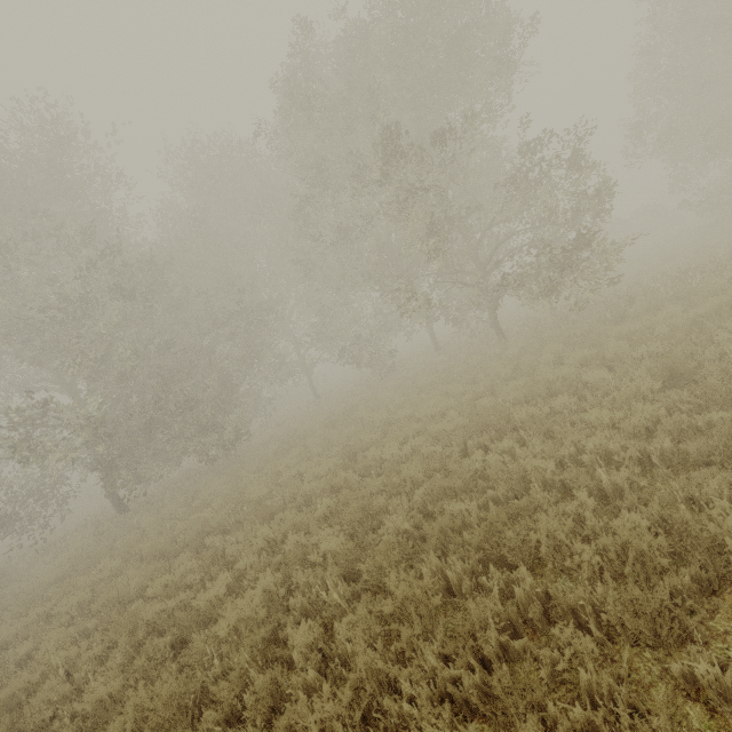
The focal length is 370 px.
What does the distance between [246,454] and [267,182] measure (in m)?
14.7

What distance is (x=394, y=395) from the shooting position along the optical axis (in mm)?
15711

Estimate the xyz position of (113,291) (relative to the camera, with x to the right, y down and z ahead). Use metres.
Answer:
(-8.79, -2.61, 12.75)

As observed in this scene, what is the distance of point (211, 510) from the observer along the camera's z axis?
37.7 feet

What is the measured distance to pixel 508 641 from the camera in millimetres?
3623

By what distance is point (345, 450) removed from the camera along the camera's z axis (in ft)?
35.2

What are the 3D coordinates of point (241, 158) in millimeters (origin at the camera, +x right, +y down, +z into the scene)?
(-6612, -11060, 19500)

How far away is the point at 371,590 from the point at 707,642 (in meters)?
3.67

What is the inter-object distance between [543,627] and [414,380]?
1278 centimetres

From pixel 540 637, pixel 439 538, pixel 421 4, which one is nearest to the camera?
pixel 540 637

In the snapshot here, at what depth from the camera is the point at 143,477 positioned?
53.7 feet

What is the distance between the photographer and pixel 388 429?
12188mm

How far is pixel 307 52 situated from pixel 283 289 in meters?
13.3

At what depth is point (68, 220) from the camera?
12.8 meters

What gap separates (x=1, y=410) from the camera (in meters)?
11.9

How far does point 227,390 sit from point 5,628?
36.6ft

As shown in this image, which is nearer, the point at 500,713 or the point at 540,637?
the point at 500,713

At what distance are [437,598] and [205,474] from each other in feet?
55.0

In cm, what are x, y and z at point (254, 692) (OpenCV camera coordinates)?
(-121, 355, 397)

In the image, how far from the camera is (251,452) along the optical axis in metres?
17.7

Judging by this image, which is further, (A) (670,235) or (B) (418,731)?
(A) (670,235)

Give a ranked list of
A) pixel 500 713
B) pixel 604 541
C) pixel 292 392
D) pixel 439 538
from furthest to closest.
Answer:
1. pixel 292 392
2. pixel 439 538
3. pixel 604 541
4. pixel 500 713

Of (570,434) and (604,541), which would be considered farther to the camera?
(570,434)
